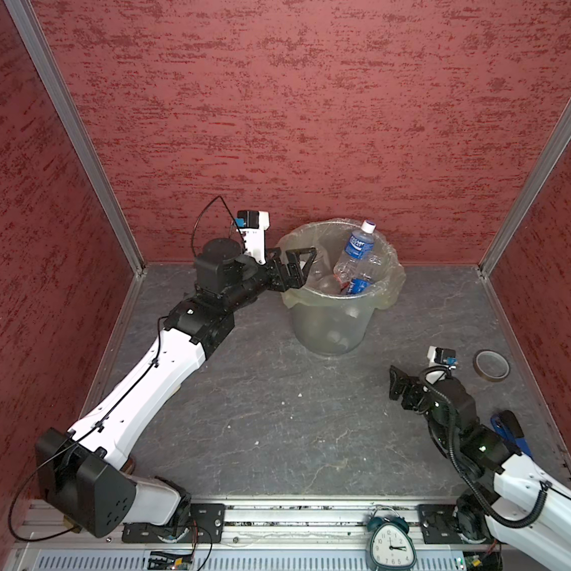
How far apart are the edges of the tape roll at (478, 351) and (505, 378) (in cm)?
9.3
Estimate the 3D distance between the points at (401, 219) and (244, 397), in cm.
69.6
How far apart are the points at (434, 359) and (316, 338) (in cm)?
32.1
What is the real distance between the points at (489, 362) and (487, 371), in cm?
3.5
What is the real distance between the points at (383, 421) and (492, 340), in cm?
42.4
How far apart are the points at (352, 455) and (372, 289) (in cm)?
39.2
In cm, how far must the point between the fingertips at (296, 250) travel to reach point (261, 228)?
11.0
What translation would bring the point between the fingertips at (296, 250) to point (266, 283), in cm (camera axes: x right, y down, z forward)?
-5.2, 6.7, -7.9
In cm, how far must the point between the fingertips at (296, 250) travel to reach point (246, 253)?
12.3
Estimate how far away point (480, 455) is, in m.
0.59
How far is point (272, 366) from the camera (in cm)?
99.9
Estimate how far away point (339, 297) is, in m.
0.78
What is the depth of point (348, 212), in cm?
109.7
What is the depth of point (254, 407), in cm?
92.6
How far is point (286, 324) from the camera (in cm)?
108.8
